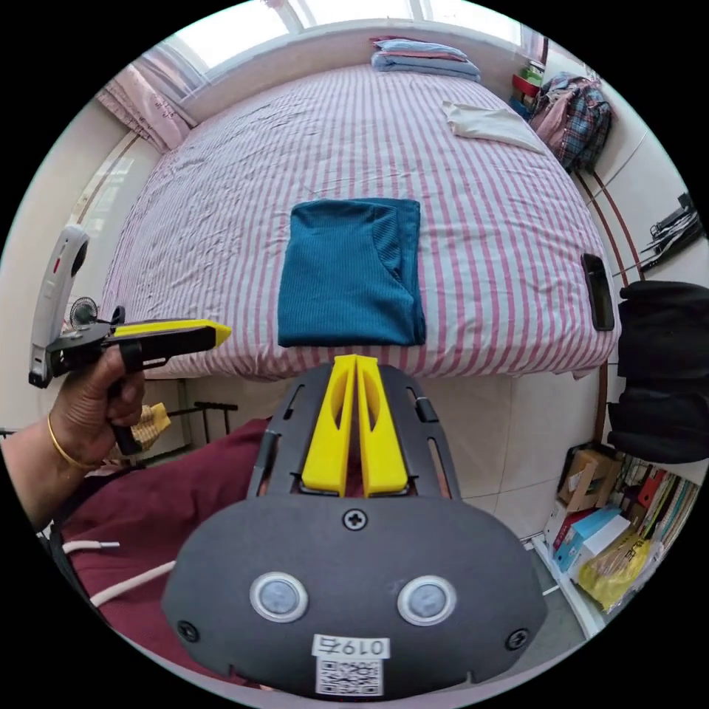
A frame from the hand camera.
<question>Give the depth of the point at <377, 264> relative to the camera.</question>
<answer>38.5 centimeters, roughly.</answer>
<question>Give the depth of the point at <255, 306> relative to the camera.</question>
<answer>47.0 centimeters, roughly.</answer>
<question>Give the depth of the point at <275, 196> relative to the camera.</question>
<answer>48.4 centimeters, roughly.</answer>
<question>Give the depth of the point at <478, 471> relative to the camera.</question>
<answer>90.4 centimeters, roughly.</answer>
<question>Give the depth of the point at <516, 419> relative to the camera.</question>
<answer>86.9 centimeters, roughly.</answer>
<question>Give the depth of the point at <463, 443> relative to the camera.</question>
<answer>92.6 centimeters, roughly.</answer>
